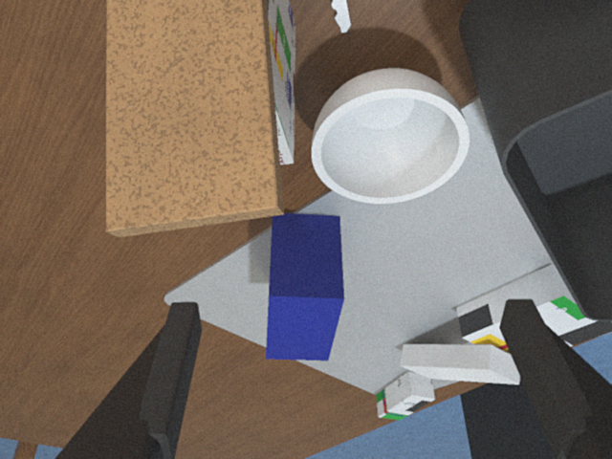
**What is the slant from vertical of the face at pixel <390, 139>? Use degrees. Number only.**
47

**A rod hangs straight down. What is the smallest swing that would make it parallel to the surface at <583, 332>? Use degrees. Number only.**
90

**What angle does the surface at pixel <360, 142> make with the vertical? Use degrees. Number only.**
43

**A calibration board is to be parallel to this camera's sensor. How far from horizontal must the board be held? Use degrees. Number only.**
52

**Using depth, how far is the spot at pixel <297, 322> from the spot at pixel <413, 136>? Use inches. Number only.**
5.7

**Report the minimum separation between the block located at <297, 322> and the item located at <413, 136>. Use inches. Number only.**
2.5

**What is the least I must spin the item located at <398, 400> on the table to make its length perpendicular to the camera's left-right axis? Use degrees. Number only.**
24

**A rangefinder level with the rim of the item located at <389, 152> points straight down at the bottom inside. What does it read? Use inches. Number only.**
1.5

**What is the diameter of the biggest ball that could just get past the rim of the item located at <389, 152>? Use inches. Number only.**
2.8

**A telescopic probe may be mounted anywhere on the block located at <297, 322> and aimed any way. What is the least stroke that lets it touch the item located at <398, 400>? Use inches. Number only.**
7.8

